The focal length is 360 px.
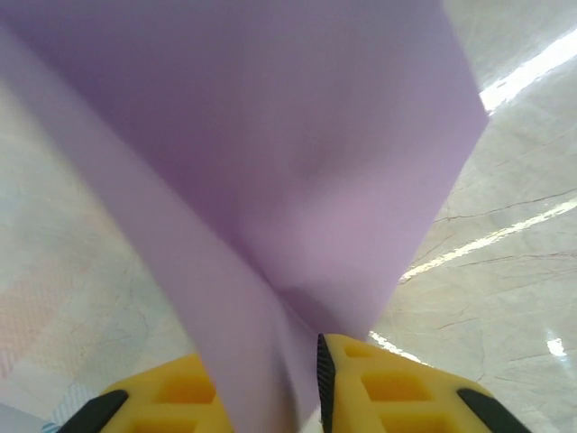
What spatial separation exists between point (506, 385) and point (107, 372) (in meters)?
0.288

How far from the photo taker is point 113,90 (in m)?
0.105

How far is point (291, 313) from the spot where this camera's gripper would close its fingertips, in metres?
0.066

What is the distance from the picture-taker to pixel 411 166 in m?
0.102

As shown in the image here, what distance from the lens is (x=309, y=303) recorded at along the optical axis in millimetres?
156

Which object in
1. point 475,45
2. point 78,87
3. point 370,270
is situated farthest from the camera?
point 370,270

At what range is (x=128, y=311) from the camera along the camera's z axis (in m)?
0.207

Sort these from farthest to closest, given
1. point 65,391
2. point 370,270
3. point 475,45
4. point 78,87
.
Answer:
point 65,391, point 370,270, point 78,87, point 475,45

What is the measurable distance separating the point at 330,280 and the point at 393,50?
0.089 meters

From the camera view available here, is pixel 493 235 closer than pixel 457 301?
Yes

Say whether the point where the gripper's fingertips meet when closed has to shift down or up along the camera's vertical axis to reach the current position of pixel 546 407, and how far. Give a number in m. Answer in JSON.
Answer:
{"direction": "down", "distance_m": 0.063}

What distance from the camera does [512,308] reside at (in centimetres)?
13.6

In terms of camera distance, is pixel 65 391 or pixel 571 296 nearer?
pixel 571 296

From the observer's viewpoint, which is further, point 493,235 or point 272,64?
point 493,235

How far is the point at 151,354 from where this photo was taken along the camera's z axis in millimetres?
246

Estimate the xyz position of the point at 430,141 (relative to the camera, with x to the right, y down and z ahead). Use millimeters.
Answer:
(40, -21, 96)

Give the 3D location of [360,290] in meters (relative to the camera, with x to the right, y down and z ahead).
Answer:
(0.031, 0.029, 0.144)

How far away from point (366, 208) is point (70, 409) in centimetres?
48.2

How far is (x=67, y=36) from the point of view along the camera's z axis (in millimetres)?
97

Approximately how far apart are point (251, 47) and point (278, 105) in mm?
16

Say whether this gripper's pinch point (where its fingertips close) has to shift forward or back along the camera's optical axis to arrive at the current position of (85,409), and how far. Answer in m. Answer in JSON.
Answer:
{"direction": "back", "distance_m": 0.034}

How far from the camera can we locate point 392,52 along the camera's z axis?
3.26 inches

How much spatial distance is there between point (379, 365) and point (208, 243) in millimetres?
86

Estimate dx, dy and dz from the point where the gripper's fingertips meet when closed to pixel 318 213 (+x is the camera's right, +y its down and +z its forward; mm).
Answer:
(10, -37, 28)

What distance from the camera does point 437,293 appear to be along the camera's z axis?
0.456 feet

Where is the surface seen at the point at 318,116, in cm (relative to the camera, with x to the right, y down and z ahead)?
(1.0, -2.8, 9.8)
